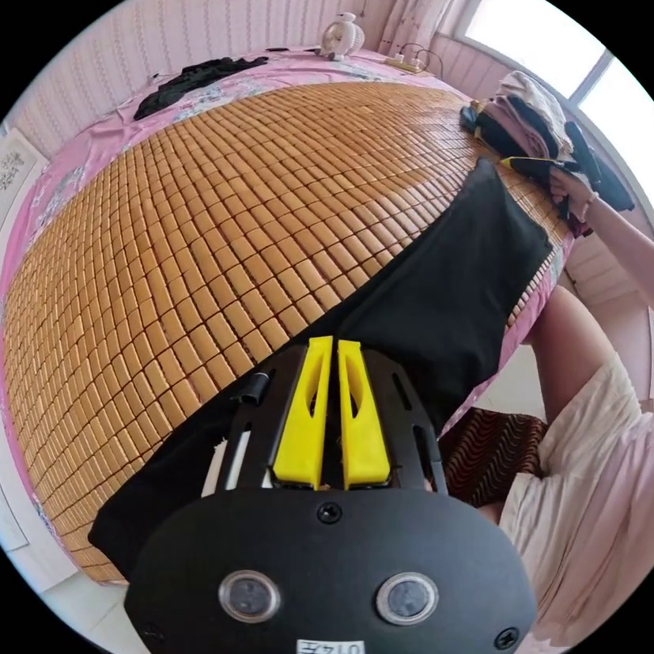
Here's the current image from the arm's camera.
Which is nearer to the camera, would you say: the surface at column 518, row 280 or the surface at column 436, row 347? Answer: surface at column 436, row 347
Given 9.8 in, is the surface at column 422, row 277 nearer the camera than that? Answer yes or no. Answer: No.
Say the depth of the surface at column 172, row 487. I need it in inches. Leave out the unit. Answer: 8.3
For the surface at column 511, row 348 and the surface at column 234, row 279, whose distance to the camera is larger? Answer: surface at column 511, row 348
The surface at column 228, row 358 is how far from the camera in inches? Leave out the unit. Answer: 10.9
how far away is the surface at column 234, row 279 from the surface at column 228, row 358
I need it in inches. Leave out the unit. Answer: 4.4
